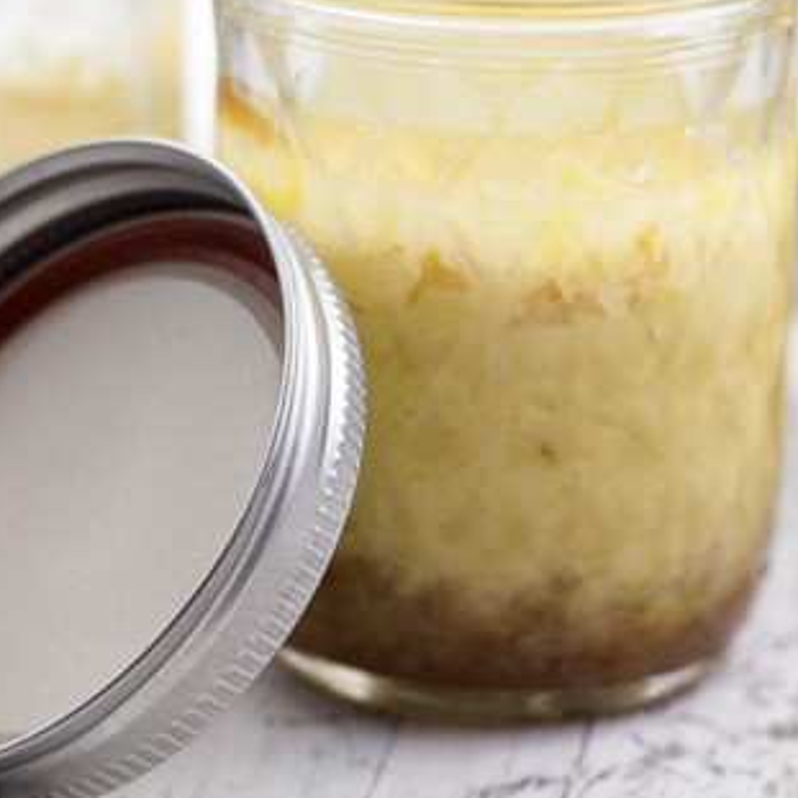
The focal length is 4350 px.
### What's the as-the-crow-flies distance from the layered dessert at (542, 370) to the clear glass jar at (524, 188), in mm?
about 20 millimeters

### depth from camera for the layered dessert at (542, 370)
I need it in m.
about 0.466 meters

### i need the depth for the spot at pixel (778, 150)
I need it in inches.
about 19.1 inches

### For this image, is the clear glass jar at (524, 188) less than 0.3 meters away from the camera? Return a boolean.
false

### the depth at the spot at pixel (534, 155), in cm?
about 46.3 centimeters

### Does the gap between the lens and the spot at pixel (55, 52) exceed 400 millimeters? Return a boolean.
true

